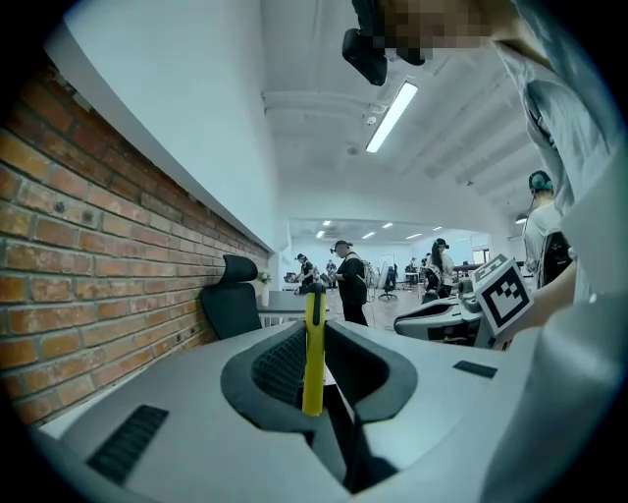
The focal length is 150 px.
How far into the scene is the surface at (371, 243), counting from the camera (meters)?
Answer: 5.286
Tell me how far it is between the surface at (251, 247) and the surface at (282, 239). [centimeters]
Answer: 119.8
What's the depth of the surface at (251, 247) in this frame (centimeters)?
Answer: 170.0
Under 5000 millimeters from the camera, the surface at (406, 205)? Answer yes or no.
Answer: Yes
